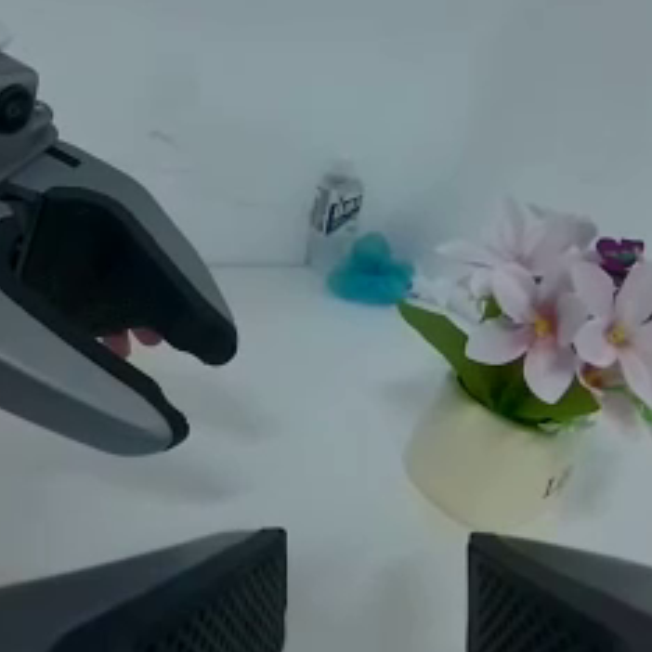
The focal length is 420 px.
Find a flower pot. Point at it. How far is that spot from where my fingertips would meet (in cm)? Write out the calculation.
Where the fingertips would meet: at (353, 534), depth ≈ 10.7 cm
Flower pot: at (494, 475), depth ≈ 24.3 cm
Forward = object depth - fingertip depth = 24.3 - 10.7 = 13.6 cm
Right of the fingertips ≈ 7.6 cm
Down from the fingertips ≈ 3.1 cm
Straight-line distance = √(forward² + right² + down²) = √(13.6² + 7.6² + 3.1²) = 15.9 cm
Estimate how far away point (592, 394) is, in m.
0.187
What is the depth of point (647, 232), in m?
0.421
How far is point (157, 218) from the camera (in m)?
0.162
